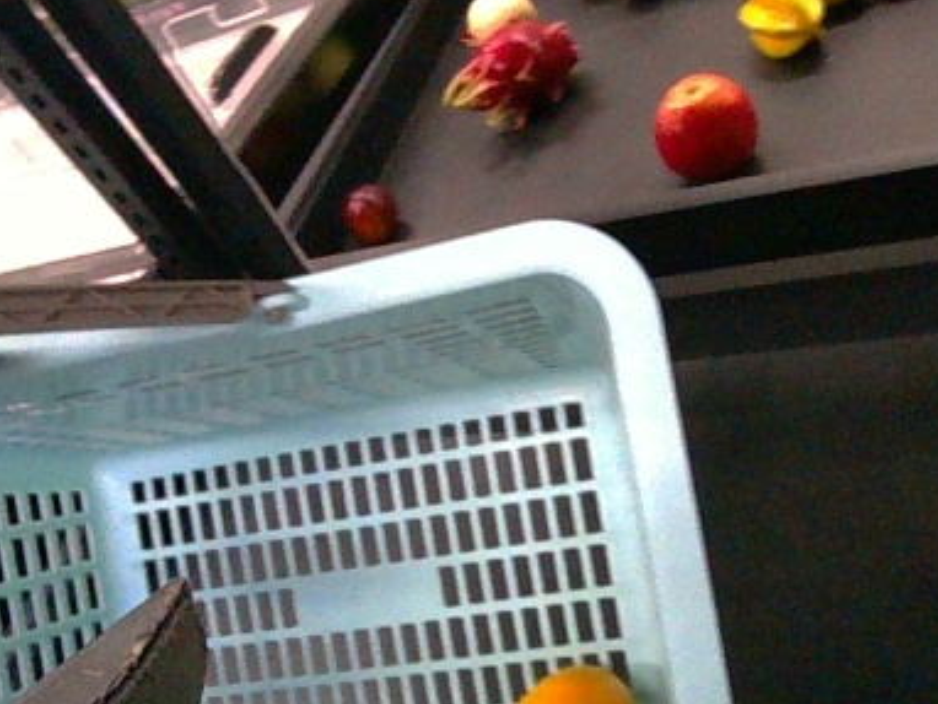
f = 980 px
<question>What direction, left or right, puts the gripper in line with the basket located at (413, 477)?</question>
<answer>left</answer>
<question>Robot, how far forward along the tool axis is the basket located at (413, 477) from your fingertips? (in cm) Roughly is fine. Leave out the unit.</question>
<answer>36</answer>
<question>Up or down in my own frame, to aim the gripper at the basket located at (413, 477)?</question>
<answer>down</answer>
